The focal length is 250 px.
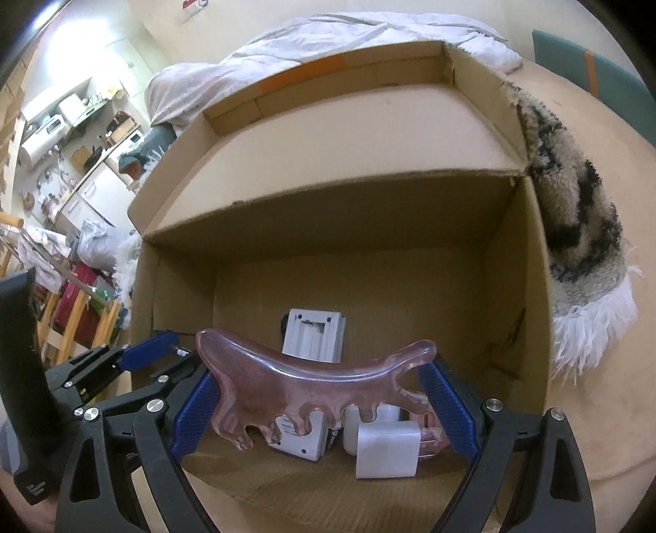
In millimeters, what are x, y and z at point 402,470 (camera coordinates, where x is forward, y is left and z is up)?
(129, -51, -125)

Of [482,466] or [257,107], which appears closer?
[482,466]

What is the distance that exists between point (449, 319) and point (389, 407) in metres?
0.080

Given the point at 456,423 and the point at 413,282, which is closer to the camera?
the point at 456,423

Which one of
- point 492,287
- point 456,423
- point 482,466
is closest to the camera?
point 482,466

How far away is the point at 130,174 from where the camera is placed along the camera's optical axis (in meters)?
0.380

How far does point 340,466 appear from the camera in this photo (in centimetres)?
15.5

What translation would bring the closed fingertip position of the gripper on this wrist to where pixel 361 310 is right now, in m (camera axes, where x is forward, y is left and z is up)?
(0.075, -0.027, 0.015)

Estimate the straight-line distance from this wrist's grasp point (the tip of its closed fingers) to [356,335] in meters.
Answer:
0.076

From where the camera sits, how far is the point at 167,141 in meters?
0.414

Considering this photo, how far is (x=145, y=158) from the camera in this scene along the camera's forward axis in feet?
1.225

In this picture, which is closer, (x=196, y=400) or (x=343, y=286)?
(x=196, y=400)

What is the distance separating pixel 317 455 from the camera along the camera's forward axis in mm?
162

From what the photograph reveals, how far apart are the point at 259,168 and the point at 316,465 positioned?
8.62 inches

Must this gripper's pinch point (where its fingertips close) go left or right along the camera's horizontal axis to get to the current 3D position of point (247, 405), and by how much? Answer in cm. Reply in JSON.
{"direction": "left", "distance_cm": 3.6}

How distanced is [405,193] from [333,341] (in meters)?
0.119

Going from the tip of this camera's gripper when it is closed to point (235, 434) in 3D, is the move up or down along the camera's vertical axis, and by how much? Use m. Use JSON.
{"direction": "down", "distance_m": 0.039}

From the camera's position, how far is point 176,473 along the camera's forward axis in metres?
0.041

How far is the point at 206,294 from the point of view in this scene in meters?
0.254

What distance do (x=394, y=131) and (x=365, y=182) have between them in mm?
50

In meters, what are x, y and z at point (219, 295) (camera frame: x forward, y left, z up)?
(0.263, 0.119, -0.013)

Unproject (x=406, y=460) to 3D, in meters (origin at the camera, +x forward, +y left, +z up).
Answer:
(0.130, -0.053, -0.115)

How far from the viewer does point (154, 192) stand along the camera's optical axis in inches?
7.58

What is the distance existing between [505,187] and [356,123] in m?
0.106

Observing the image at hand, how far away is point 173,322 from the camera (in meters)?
0.210

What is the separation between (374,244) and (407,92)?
0.143m

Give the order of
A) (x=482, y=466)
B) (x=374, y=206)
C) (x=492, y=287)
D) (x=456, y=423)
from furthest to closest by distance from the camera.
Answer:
(x=492, y=287) → (x=374, y=206) → (x=456, y=423) → (x=482, y=466)
